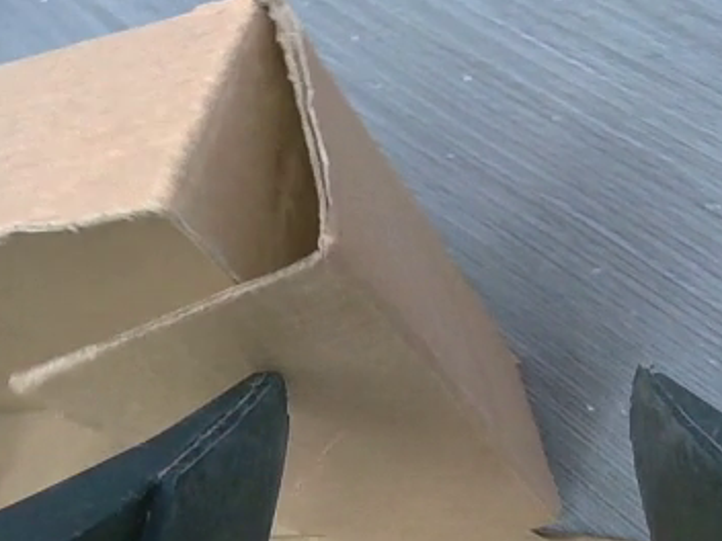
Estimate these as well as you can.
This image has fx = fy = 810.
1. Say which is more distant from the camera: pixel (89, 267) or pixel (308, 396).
pixel (308, 396)
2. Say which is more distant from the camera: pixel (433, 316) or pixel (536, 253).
pixel (536, 253)
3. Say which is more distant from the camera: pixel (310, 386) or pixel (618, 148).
pixel (618, 148)
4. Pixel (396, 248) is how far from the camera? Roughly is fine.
17 centimeters
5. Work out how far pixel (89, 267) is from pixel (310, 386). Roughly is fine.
5 centimeters
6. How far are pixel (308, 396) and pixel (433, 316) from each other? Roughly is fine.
3 centimeters
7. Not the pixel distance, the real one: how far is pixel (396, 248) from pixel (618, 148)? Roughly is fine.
16 centimeters
